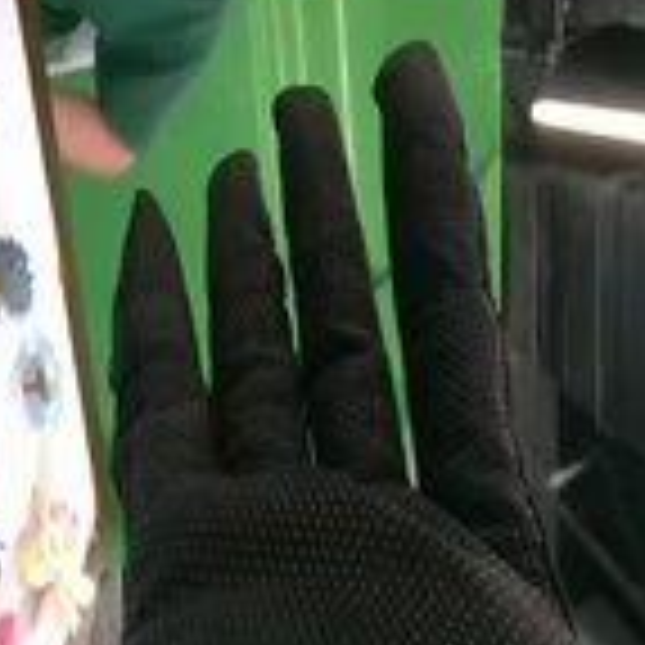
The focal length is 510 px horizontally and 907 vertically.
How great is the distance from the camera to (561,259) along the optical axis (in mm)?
2355

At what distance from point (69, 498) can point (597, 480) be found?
2.533m

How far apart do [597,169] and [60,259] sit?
2.164 metres

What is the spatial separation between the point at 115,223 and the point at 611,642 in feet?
8.684

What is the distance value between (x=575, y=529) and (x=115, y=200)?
7.776 ft

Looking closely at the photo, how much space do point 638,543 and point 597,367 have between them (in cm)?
46.9

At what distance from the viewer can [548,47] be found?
2.334 m

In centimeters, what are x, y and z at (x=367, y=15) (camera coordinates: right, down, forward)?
(11.5, -44.9, 131.4)

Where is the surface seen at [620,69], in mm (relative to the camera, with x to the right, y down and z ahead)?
(1187, -570, 2061)

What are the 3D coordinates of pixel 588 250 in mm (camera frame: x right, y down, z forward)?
(1124, -174, 2198)

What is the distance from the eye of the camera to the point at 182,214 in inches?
50.15

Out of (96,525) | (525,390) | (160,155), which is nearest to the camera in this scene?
(96,525)

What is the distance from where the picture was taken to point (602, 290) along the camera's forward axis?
214.9 centimetres

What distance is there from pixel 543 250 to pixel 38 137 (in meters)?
2.410

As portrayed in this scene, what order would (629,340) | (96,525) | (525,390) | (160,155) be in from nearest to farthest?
(96,525), (160,155), (629,340), (525,390)

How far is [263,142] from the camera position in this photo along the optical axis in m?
1.288

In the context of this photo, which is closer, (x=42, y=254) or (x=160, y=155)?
(x=42, y=254)

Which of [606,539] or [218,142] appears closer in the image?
[218,142]

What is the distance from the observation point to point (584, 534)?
2.558 metres

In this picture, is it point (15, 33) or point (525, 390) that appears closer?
point (15, 33)

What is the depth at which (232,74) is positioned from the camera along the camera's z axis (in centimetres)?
124.3

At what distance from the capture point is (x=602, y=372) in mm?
2202

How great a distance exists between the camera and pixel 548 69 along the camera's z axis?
2317 mm
